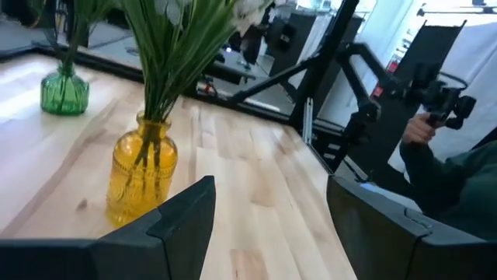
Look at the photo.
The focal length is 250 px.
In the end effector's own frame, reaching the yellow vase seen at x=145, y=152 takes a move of 11.2 cm to the left, 3.6 cm down and 12.9 cm forward.
